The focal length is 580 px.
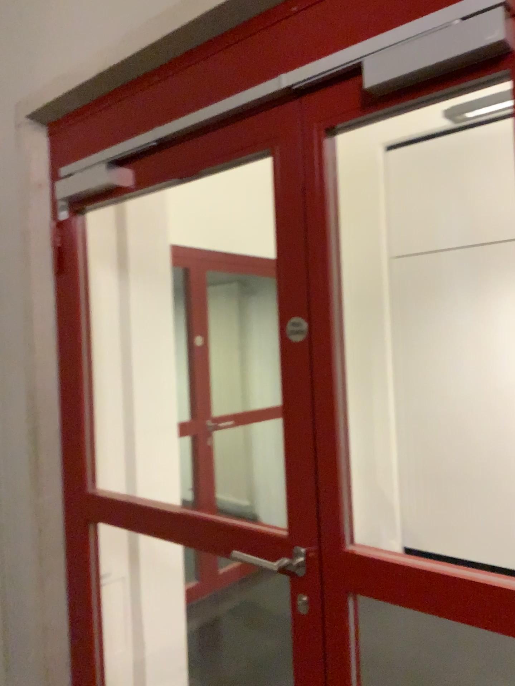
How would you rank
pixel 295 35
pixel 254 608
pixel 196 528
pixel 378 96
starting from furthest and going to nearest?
pixel 254 608 → pixel 196 528 → pixel 295 35 → pixel 378 96

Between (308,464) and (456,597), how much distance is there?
0.41 metres

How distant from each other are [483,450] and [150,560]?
229 centimetres

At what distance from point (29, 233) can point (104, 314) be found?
18.6 inches

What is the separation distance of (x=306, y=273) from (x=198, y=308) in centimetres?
180

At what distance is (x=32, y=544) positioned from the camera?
2051 millimetres

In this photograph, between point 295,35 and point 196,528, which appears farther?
point 196,528

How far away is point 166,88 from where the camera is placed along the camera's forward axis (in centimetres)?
163

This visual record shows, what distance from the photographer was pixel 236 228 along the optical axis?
13.3 ft

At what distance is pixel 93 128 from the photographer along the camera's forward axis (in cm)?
184

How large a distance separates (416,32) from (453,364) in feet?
9.88

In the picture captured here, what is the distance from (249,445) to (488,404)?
6.22 feet

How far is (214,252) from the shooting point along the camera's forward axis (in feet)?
11.3

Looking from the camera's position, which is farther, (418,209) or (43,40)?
(418,209)

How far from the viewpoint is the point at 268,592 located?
136 inches

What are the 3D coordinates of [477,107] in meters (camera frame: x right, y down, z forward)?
(1.10, -1.17, 2.86)

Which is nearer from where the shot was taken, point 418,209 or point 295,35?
point 295,35

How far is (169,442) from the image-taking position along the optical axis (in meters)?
2.72

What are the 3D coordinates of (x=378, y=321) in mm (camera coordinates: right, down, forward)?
(879, -154, 4191)

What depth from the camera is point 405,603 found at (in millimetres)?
1224

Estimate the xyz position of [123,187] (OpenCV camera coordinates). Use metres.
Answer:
(-0.40, -0.47, 1.73)

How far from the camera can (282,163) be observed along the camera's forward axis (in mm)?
1369

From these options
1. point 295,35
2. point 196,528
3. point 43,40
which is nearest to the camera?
point 295,35
